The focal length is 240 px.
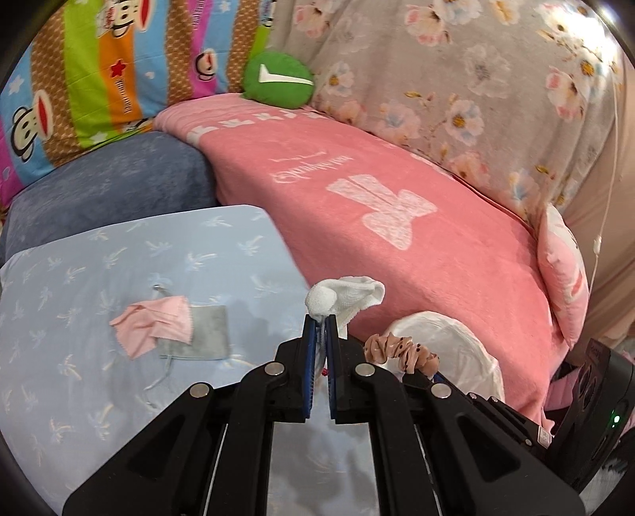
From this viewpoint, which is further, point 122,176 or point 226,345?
point 122,176

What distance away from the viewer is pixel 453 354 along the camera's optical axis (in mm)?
389

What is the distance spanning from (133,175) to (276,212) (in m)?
0.425

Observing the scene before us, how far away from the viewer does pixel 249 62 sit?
821mm

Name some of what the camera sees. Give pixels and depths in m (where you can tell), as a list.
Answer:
- white knit glove [343, 300]: 0.136 m
- scrunchie [401, 351]
- pink cloth [153, 324]: 0.243 m
- grey pouch [206, 332]: 0.275 m
- light-blue palm-print sheet [99, 278]
- pink blanket [397, 222]: 0.484 m

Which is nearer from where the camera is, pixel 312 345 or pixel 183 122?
pixel 312 345

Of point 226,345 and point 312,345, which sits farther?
point 226,345

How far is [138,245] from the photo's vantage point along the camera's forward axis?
0.328 metres

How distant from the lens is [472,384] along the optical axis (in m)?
0.343

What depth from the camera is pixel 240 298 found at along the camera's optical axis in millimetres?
324

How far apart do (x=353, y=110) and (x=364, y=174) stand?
559 mm

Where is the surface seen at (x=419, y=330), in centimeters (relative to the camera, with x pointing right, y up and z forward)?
(16.3, -12.1, 38.0)

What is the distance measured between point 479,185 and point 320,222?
73.7 cm

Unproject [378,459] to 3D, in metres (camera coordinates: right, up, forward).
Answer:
(0.014, -0.051, 0.046)

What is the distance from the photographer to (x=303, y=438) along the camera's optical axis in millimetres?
217

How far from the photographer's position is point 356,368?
78 mm

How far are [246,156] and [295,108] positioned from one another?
67.3cm

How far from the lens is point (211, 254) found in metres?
0.363
